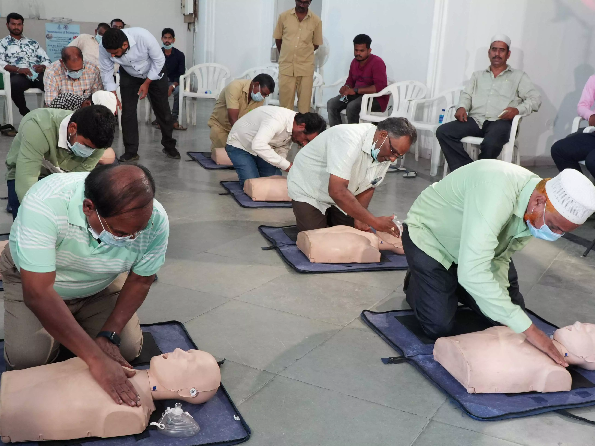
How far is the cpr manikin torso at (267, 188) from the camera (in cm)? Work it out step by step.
Edges: (243, 188), (287, 188)
Actual size ≈ 36.2 cm
Apparent size = 287 - 243 = 44 px
Focal length ≈ 630 px
Distance from the camera = focal length × actual size / apparent size = 630 × 36.2 / 44 = 518.3 cm
